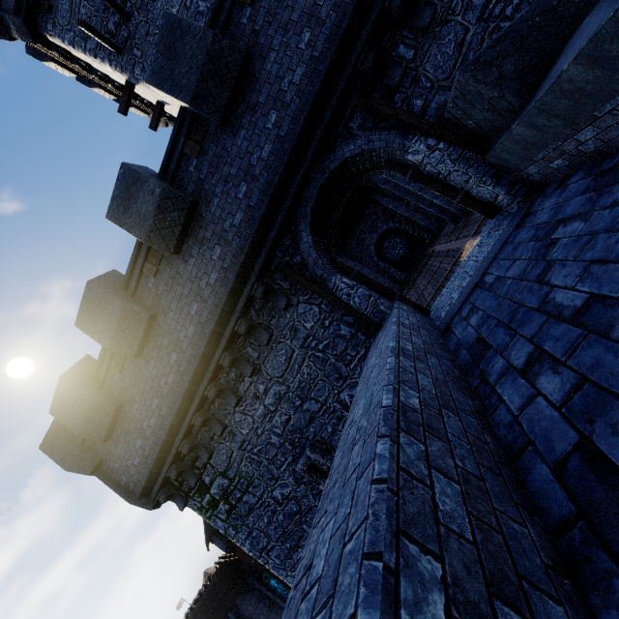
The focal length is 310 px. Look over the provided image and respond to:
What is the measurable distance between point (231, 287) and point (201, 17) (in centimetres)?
1128

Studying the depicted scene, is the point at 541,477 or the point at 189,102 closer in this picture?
the point at 541,477

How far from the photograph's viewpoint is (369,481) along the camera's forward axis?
1.48 meters

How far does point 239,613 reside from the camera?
32.6 metres

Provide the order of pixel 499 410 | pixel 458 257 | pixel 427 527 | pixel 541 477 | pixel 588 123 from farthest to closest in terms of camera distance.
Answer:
pixel 458 257 > pixel 588 123 > pixel 499 410 > pixel 541 477 > pixel 427 527

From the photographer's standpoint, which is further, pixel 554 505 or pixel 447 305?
pixel 447 305

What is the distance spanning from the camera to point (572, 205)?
370 centimetres

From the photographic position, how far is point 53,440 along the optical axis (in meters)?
9.35

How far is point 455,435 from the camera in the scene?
7.19 feet

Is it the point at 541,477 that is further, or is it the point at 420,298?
the point at 420,298

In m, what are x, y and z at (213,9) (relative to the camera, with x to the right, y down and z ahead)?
(-1.94, -6.06, 6.25)

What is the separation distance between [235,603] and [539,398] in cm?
4323

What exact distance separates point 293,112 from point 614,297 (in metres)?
6.00

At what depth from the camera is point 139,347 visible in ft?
26.0

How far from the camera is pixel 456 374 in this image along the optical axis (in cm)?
371

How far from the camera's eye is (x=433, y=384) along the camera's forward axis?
9.78 ft

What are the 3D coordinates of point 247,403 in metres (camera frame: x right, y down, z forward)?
(-1.63, 2.47, 8.11)

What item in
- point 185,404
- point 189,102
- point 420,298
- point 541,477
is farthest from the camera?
point 420,298

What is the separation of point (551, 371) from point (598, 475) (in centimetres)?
95

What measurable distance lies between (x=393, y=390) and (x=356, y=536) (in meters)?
1.26

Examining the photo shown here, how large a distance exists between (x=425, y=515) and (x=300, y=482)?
7646 millimetres

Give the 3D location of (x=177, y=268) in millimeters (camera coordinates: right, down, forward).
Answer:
(-3184, -991, 7465)

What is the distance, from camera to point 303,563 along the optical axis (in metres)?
1.79
